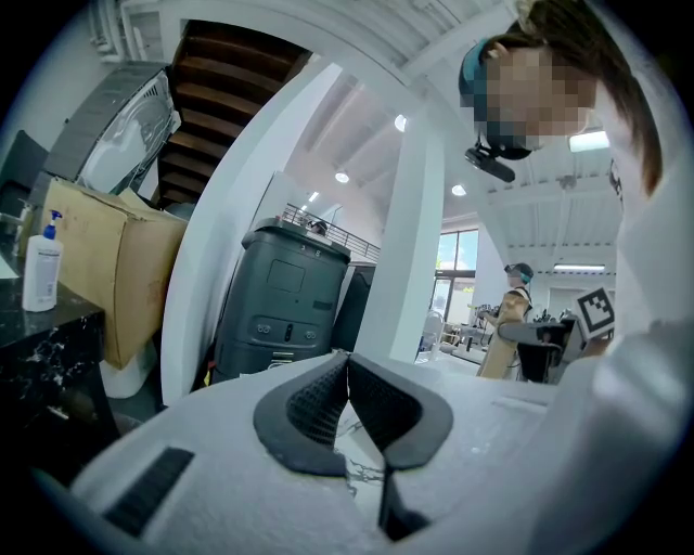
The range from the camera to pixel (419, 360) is 0.971 meters.
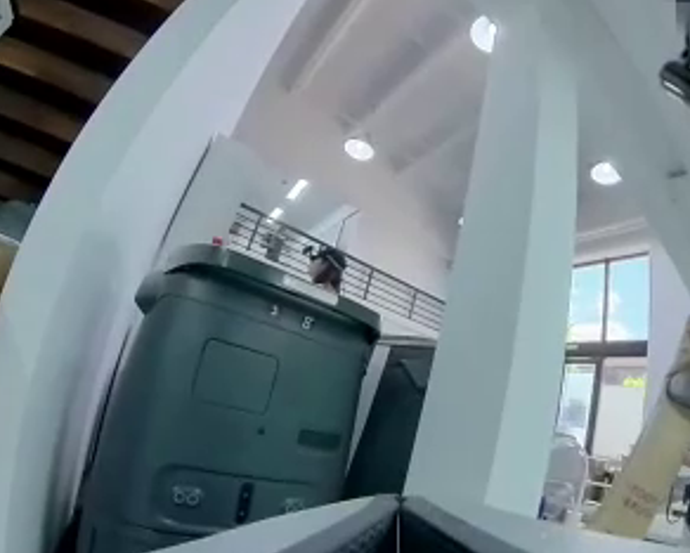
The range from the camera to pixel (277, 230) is 5.771 meters.
